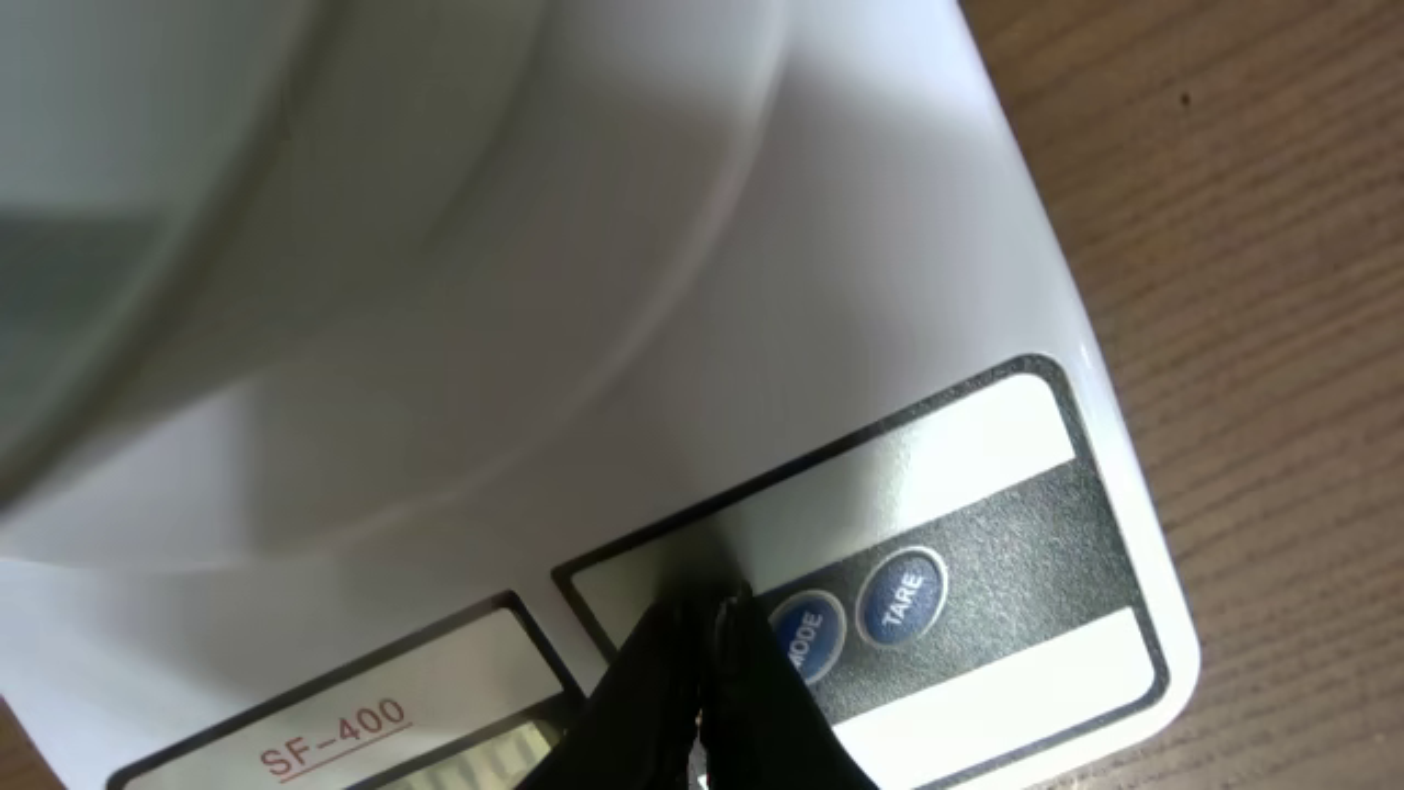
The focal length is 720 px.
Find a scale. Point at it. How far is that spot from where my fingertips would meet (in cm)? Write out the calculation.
Where the fingertips would meet: at (701, 648), depth ≈ 9.5 cm
Scale: at (621, 321), depth ≈ 8.3 cm
Ahead = object depth - fingertip depth = 8.3 - 9.5 = -1.2 cm
Right of the fingertips ≈ -0.9 cm
Down from the fingertips ≈ -4.2 cm
Distance = √(ahead² + right² + down²) = √((-1.2)² + (-0.9)² + (-4.2)²) = 4.5 cm
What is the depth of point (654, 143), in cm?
7.8
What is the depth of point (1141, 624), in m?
0.094
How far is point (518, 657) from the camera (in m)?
0.095
